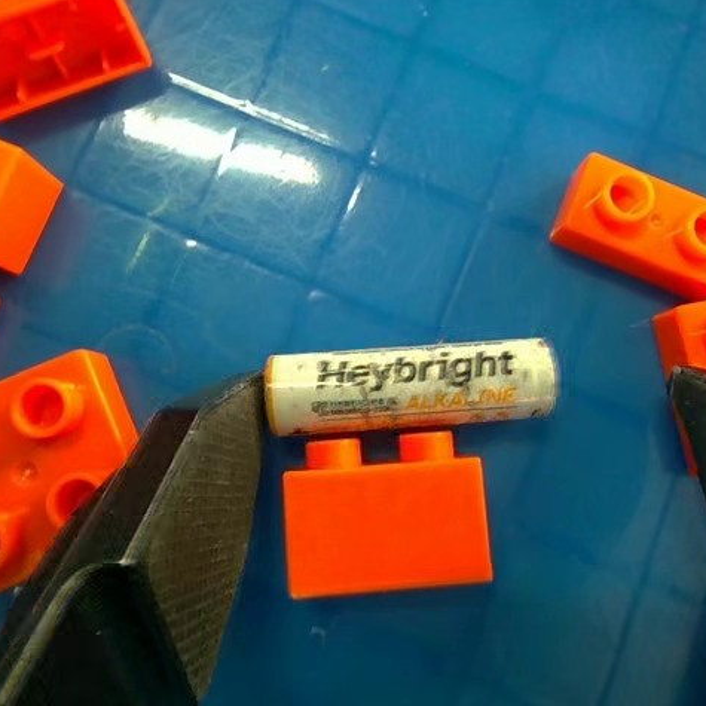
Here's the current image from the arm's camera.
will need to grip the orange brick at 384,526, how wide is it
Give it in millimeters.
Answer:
My estimate is 19 millimeters.
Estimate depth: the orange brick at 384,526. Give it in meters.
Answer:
About 0.09 meters.
